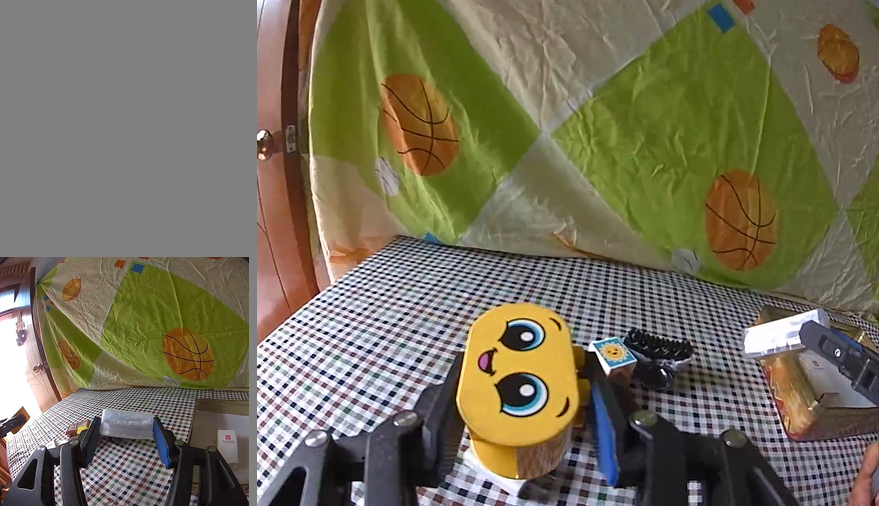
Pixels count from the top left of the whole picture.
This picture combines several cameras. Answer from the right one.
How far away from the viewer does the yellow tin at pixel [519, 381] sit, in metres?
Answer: 0.090
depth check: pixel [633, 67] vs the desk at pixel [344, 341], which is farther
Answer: pixel [633, 67]
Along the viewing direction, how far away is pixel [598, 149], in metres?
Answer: 0.413
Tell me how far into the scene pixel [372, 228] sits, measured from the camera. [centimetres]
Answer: 49.5
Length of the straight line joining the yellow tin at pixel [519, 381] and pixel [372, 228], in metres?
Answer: 0.543
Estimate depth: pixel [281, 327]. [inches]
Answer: 9.6
